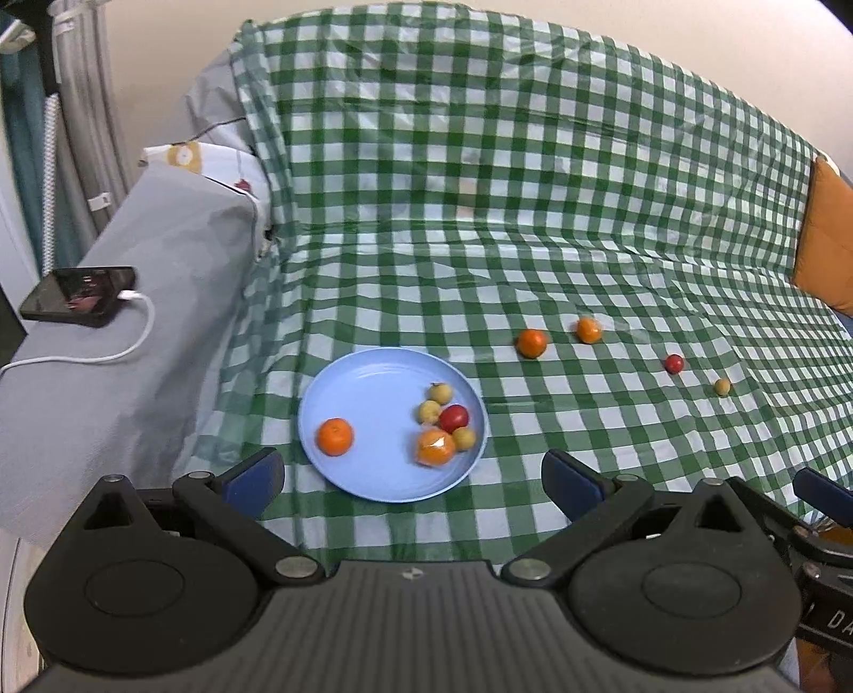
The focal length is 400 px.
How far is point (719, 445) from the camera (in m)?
0.414
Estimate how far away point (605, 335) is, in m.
0.548
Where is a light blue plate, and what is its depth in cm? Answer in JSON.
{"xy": [373, 373], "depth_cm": 46.2}
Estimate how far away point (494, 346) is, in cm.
52.1
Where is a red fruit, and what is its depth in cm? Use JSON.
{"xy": [673, 364], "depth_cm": 49.8}
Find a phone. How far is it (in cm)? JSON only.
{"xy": [80, 296], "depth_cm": 28.0}
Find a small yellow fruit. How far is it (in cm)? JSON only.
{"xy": [721, 387], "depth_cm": 47.2}
